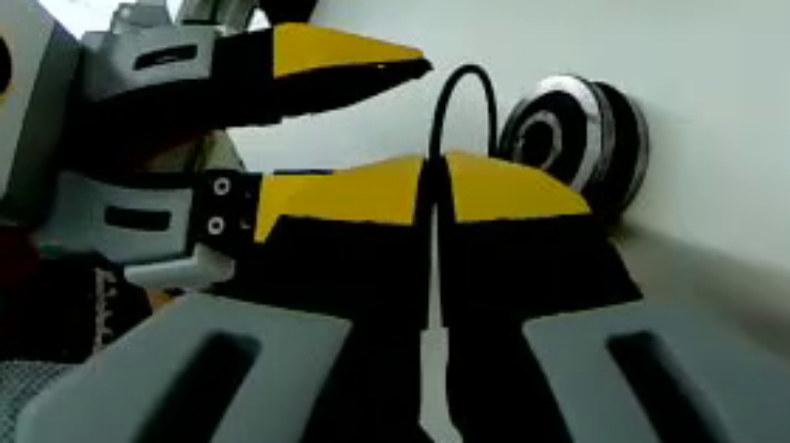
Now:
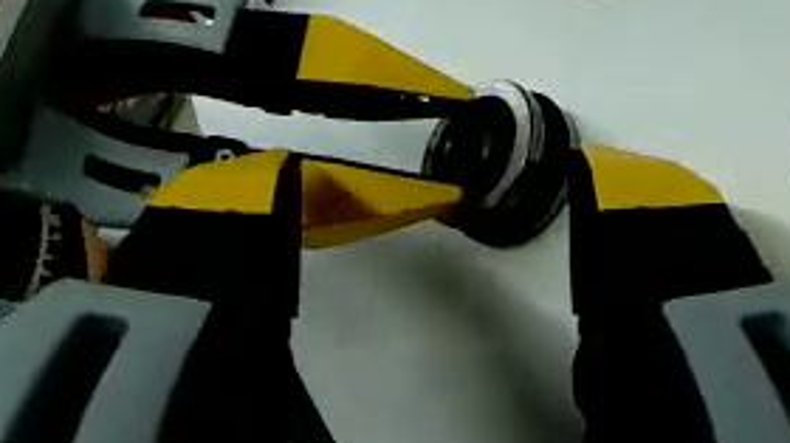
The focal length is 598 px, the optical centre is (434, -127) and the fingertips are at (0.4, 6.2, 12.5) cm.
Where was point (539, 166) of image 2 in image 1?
[614, 152]
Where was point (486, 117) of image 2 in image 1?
[554, 111]
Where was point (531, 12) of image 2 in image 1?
[576, 6]
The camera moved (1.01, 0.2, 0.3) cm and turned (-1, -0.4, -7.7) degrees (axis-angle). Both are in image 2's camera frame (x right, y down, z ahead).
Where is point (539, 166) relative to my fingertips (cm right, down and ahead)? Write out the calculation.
In image 1: (614, 152)
Lens distortion: too large to triangulate
Depth by eye: about 12.6 cm
Right of the camera: about 2.4 cm
Down from the camera: about 6.8 cm
Offset = (right, down, depth) - fingertips = (2.4, 6.8, 12.6) - (0.4, 6.2, 12.5) = (2.0, 0.6, 0.1) cm
Between the fingers? maybe
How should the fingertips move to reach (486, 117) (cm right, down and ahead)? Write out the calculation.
In image 1: (554, 111)
Lens distortion: too large to triangulate
Depth by eye: about 14.1 cm
Right of the camera: about 1.3 cm
Down from the camera: about 6.1 cm
Offset = (right, down, depth) - fingertips = (1.3, 6.1, 14.1) - (0.4, 6.2, 12.5) = (0.9, -0.1, 1.6) cm
Between the fingers? no
